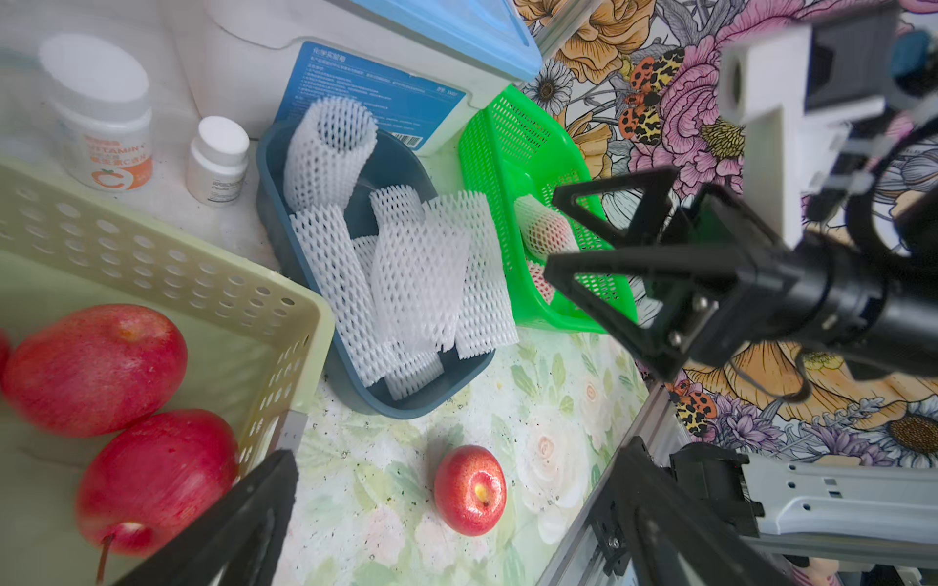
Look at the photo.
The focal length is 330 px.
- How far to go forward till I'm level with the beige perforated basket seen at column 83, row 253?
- around 10.6 centimeters
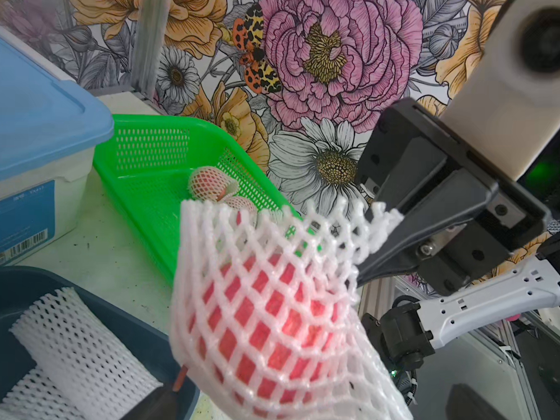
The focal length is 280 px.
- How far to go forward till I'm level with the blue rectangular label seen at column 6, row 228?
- around 20.9 centimeters
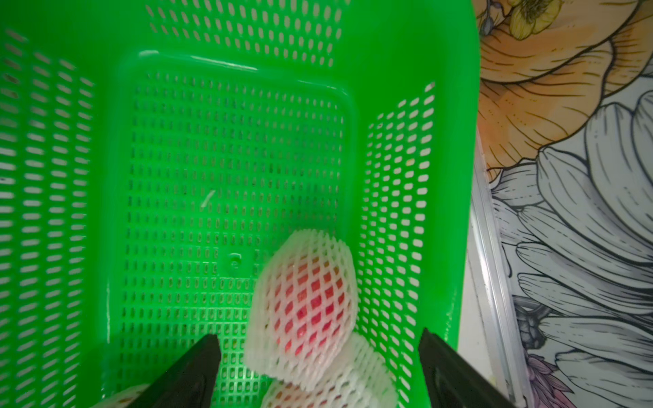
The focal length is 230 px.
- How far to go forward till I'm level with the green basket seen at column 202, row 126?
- around 13.8 centimeters
